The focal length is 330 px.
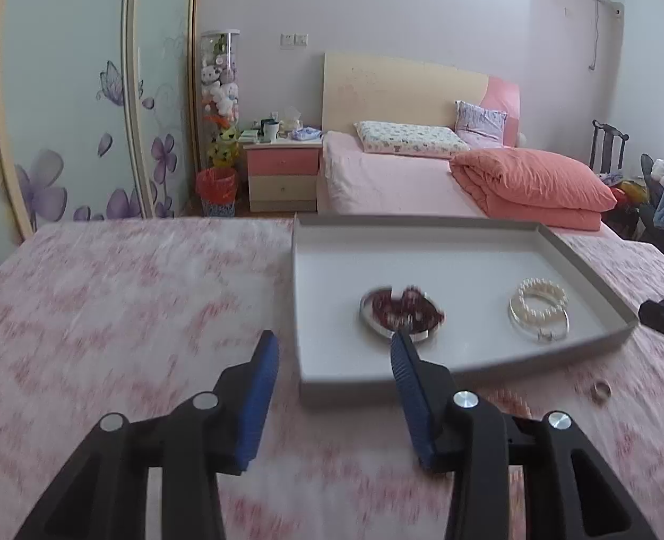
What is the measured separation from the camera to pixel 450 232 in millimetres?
363

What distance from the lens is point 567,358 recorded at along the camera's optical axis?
0.202 metres

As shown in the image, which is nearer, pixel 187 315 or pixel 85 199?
pixel 187 315

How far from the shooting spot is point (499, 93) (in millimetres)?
1895

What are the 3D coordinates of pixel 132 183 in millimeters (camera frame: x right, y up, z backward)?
(-912, 386, -1256)

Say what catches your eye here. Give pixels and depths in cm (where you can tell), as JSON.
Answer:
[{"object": "pink patterned bedspread", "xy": [97, 337], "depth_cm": 21.7}, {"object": "orange folded quilt", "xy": [527, 183], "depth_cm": 105.0}, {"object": "silver bangle", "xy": [540, 309]}, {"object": "nightstand", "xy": [283, 173], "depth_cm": 188.0}, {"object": "small ring", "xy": [601, 391]}, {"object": "grey tray", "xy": [478, 346], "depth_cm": 23.7}]

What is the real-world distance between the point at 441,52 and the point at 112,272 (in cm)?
233.2

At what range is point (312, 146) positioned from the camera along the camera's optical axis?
5.898 feet

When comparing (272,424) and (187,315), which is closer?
(272,424)

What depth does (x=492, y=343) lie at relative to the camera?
0.240 m

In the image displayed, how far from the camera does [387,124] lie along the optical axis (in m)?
1.897

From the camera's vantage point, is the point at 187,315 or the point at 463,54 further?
the point at 463,54

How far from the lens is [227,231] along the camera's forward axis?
36.8 cm

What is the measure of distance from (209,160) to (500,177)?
172.4 centimetres

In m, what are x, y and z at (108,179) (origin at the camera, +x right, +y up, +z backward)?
(-0.901, 0.353, -1.048)

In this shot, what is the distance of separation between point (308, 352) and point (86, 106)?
47.95 inches

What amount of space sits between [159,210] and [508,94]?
244.8 cm

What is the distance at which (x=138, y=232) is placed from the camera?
14.14 inches
